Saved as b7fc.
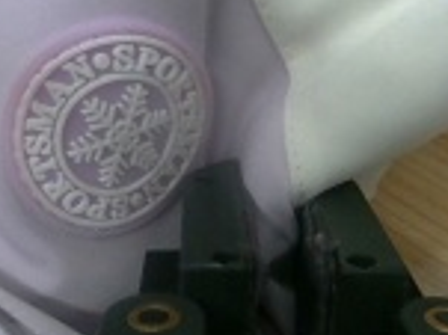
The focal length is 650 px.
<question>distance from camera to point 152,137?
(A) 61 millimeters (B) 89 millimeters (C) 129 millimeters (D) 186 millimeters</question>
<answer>(B) 89 millimeters</answer>
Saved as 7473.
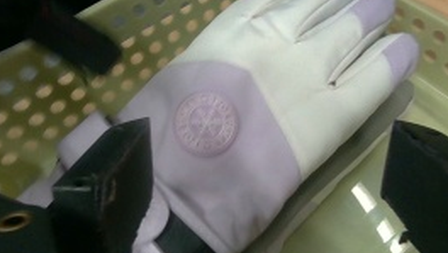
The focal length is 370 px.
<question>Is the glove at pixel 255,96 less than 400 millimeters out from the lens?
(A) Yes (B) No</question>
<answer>(A) Yes</answer>
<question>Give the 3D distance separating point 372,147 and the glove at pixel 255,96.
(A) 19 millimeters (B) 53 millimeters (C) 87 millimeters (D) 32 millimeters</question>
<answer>(C) 87 millimeters</answer>
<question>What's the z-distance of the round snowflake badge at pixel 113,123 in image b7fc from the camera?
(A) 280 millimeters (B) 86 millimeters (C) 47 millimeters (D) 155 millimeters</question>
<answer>(B) 86 millimeters</answer>
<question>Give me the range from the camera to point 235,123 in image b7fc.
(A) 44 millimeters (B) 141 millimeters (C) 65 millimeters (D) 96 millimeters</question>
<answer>(D) 96 millimeters</answer>
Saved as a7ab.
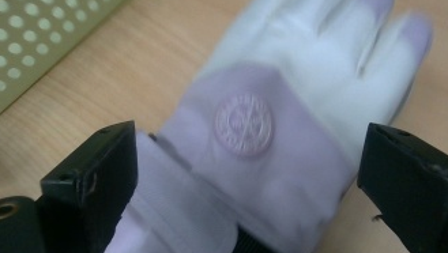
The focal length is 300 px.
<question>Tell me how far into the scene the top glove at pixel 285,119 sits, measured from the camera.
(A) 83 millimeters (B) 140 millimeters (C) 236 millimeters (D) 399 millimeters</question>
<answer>(B) 140 millimeters</answer>
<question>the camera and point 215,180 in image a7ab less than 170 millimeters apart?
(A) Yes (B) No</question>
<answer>(A) Yes</answer>
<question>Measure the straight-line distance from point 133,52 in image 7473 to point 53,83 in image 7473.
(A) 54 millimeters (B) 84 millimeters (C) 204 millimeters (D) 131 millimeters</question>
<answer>(A) 54 millimeters</answer>
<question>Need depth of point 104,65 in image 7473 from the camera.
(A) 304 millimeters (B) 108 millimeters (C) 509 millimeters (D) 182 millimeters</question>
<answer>(D) 182 millimeters</answer>
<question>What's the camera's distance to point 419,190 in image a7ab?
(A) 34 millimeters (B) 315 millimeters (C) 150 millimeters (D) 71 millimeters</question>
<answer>(D) 71 millimeters</answer>
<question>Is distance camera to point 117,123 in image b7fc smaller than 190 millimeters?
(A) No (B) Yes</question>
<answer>(B) Yes</answer>
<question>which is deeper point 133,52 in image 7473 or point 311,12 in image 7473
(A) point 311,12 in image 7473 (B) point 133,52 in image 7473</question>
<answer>(B) point 133,52 in image 7473</answer>
